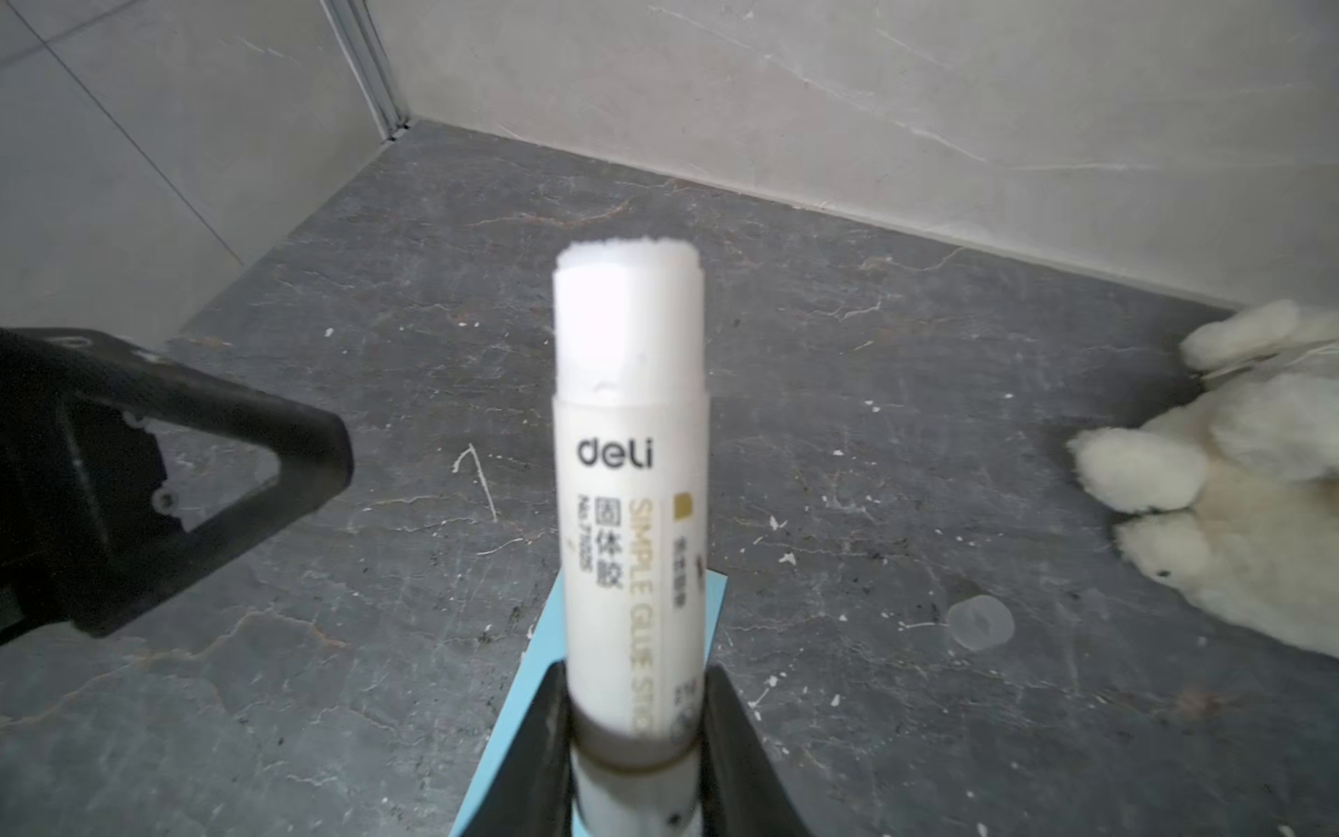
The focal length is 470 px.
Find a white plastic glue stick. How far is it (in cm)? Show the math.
Position in the image: (630, 402)
Edge pixels: (560, 538), (705, 538)
Size in pixels = 705 - 560 = 145 px
Real size ≈ 2.2 cm
Distance = focal length * real size / size in pixels = 470 * 2.2 / 145 = 7.1 cm
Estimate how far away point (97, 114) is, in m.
0.432
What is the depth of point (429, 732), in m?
0.281
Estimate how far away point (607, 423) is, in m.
0.066
